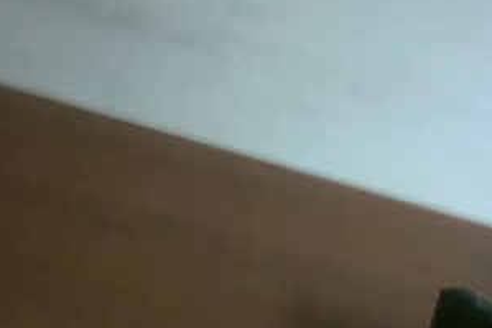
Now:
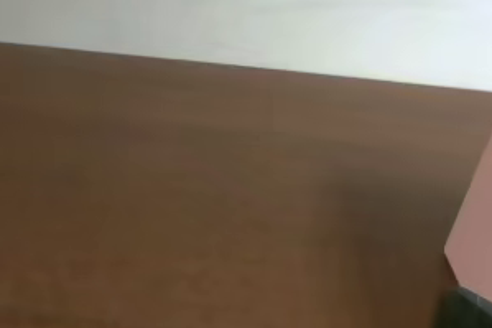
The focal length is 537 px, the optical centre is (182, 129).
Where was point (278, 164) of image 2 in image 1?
[244, 276]
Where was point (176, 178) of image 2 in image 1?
[144, 280]
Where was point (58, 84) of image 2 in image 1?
[47, 146]
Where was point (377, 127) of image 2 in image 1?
[344, 246]
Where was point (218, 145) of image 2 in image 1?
[190, 245]
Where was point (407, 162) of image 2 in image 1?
[365, 292]
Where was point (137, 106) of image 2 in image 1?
[119, 185]
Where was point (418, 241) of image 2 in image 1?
out of view
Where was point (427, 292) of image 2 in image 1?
out of view
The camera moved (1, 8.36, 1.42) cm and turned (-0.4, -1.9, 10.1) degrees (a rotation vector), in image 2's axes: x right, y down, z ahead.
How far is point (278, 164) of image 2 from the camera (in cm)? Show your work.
Match in image 1: (244, 276)
Lens distortion: small
Corrected for the turn = (244, 276) rotated by (0.4, 1.9, -10.1) degrees = (287, 258)
Shift in y = 258 - 164 = 94 px
Pixels from centre = 258 - 129 = 129 px
Depth = (focal length * move down - pixels from centre * move ahead) / shift = (537 * 8.36 - 129 * 1.42) / 94 = (4489.32 - 183.18) / 94 = 4306.14 / 94 = 45.8 cm
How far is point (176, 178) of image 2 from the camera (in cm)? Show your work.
Match in image 1: (144, 280)
Lens distortion: small
Corrected for the turn = (144, 280) rotated by (0.4, 1.9, -10.1) degrees = (188, 279)
Shift in y = 279 - 178 = 101 px
Pixels from centre = 279 - 129 = 150 px
Depth = (focal length * move down - pixels from centre * move ahead) / shift = (537 * 8.36 - 150 * 1.42) / 101 = (4489.32 - 213) / 101 = 4276.32 / 101 = 42.3 cm
